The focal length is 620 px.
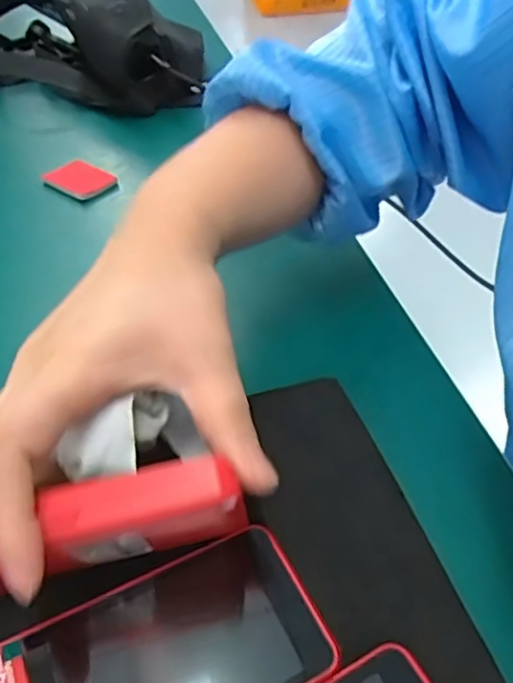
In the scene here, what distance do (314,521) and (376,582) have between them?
34mm

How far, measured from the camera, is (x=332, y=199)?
315 mm

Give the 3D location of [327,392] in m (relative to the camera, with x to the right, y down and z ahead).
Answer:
(0.036, 0.026, 0.318)

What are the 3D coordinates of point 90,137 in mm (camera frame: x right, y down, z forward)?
(-148, -183, 555)

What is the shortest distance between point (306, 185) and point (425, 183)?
0.087 metres

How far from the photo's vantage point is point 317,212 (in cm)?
33.1

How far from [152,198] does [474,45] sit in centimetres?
15.9

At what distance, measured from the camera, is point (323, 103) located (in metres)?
0.306

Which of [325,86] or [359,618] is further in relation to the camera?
[325,86]

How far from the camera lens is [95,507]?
204 mm

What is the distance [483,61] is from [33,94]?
19.13 inches

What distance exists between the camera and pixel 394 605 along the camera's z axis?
248 millimetres

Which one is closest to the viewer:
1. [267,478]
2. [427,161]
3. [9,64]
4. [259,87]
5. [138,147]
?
[267,478]

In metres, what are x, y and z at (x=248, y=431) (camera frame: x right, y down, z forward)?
(-0.003, 0.032, 0.224)

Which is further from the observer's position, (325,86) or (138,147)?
(138,147)

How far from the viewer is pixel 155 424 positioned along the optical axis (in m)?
0.251

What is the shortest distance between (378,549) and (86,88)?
0.492m

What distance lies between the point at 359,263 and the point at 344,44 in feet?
0.439

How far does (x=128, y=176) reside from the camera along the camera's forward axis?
1.633 feet

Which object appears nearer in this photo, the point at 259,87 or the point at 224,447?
the point at 224,447

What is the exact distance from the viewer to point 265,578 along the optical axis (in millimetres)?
267

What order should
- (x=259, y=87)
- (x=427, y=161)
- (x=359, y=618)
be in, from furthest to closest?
1. (x=427, y=161)
2. (x=259, y=87)
3. (x=359, y=618)

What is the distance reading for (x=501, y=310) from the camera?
0.222 metres
